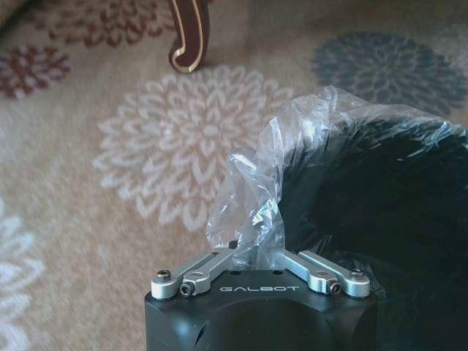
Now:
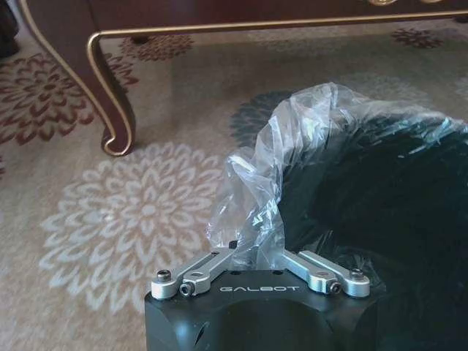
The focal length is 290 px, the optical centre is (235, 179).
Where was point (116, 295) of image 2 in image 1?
[167, 207]
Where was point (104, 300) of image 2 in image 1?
[154, 210]
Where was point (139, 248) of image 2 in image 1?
[196, 166]
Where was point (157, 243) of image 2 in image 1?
[216, 166]
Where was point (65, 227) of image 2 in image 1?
[122, 132]
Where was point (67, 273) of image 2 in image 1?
[119, 176]
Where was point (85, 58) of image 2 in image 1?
out of view
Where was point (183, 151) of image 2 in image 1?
[254, 78]
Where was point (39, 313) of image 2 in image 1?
[88, 208]
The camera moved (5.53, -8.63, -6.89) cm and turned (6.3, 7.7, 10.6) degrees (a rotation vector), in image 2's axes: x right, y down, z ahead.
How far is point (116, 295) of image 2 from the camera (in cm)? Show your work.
In image 1: (167, 207)
Lens distortion: small
With the camera's turn undone = (167, 207) rotated by (-6.3, -7.7, -10.6) degrees = (133, 258)
Shift in y = 258 - 295 = -37 px
Pixels from centre = 258 - 179 = 79 px
Depth = (focal length * move down - pixels from centre * move ahead) / shift = (290 * (-8.63) - 79 * (-6.89)) / (-37) = (-2502.7 - (-544.31)) / (-37) = -1958.39 / (-37) = 52.9 cm
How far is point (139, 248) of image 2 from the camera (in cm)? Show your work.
In image 1: (196, 166)
Lens distortion: small
With the camera's turn undone = (196, 166) rotated by (-6.3, -7.7, -10.6) degrees = (157, 209)
Shift in y = 209 - 248 = -39 px
Pixels from centre = 209 - 179 = 30 px
Depth = (focal length * move down - pixels from centre * move ahead) / shift = (290 * (-8.63) - 30 * (-6.89)) / (-39) = (-2502.7 - (-206.7)) / (-39) = -2296 / (-39) = 58.9 cm
